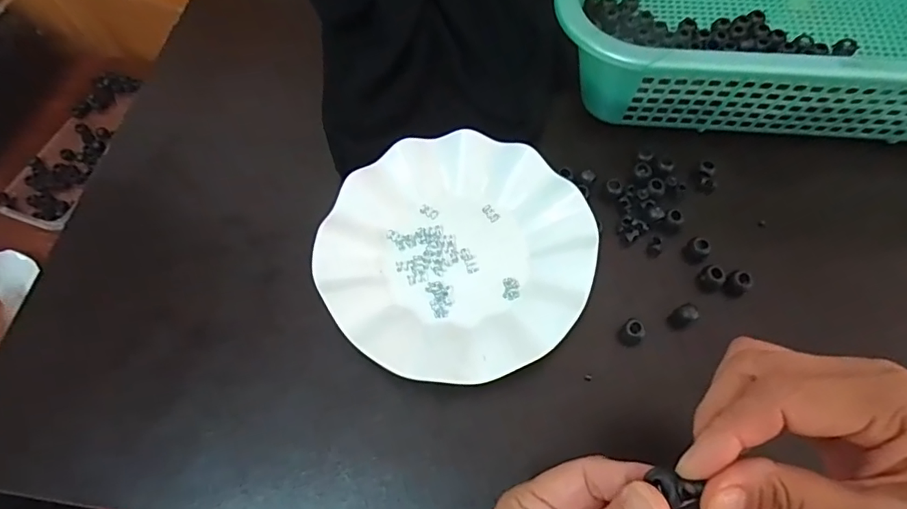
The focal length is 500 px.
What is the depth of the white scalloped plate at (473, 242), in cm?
35.6
